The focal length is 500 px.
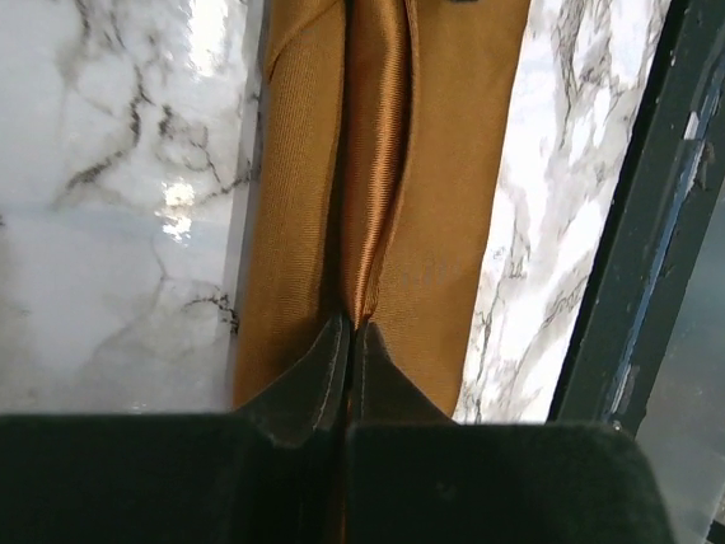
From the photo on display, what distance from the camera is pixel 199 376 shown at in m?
0.144

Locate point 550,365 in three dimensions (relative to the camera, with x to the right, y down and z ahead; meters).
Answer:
(0.103, 0.051, 0.268)

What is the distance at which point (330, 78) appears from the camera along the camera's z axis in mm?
134

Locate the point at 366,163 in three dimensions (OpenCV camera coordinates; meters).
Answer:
(0.001, -0.030, 0.139)

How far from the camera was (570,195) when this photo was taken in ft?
0.773

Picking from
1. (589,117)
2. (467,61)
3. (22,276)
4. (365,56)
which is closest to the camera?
(22,276)

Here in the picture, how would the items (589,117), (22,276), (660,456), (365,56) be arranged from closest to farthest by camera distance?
(22,276)
(365,56)
(589,117)
(660,456)

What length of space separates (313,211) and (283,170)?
0.54 inches

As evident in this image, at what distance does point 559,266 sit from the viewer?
0.247 metres

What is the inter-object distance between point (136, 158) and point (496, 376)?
18.5 cm

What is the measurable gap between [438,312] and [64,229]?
0.115m

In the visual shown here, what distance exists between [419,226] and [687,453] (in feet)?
1.589

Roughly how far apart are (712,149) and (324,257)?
0.306m

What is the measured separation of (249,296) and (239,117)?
4.9 centimetres

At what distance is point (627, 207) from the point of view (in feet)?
0.909

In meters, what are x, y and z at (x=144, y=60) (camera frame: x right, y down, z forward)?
(-0.050, -0.048, 0.114)

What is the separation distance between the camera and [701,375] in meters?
0.442

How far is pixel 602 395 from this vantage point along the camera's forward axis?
1.043ft

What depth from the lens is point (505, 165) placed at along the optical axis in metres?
0.200

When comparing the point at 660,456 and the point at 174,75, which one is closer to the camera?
the point at 174,75

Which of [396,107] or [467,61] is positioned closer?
[396,107]

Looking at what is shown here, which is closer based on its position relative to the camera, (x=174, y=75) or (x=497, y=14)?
(x=174, y=75)

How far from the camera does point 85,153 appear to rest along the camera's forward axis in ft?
0.369
